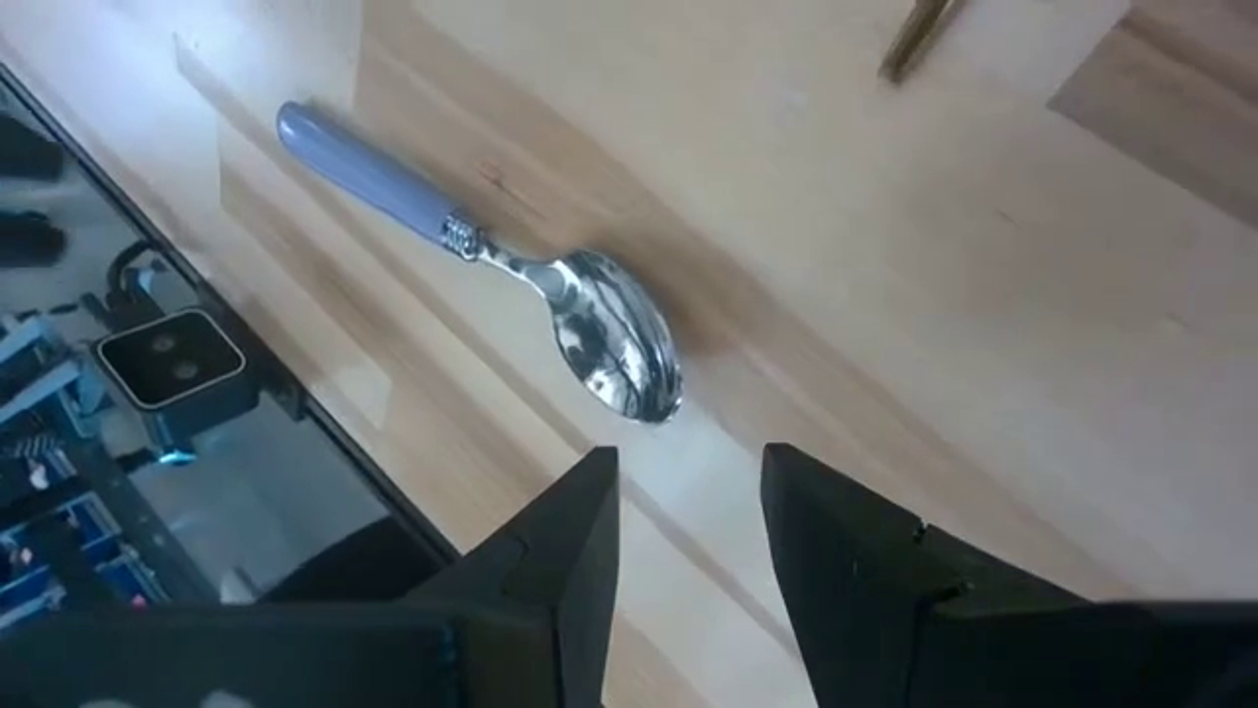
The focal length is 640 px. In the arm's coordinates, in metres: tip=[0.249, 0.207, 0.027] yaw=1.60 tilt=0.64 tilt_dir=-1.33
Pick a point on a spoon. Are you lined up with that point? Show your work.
Spoon: at (614, 337)
Where the gripper would land if it went straight down: (788, 378)
Gap right in the image ≈ -0.033 m
Gap up in the image ≈ 0.007 m
Image right, in the arm's axes = (cos(yaw), sin(yaw)) = (cos(1.60), sin(1.60)) = (-0.029, 1.000)
Image up, in the arm's axes = (-sin(yaw), cos(yaw)) = (-1.000, -0.029)
Move = gap right · image right + gap up · image up = -0.033 · (-0.029, 1.000) + 0.007 · (-1.000, -0.029) = (-0.006, -0.033) m
Goal = tip + move = (0.249, 0.207) + (-0.006, -0.033) = (0.243, 0.174) m
Length of the move = √((-0.006)² + (-0.033)²) = 0.034 m
Lined up (within 0.02 m)? 0.034 ≥ 0.02, so no
